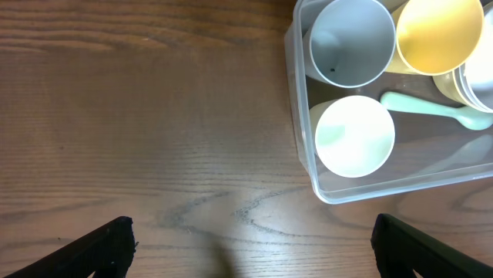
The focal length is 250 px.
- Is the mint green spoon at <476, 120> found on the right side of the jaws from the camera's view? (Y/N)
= Y.
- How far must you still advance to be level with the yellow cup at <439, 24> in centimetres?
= 18.8
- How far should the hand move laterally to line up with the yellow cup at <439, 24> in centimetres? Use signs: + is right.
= +18.1
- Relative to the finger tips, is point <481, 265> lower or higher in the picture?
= Lower.
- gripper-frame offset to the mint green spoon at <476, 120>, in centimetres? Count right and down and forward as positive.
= [+28.7, +4.3, +22.0]
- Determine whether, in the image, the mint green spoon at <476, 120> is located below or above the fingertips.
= Above.
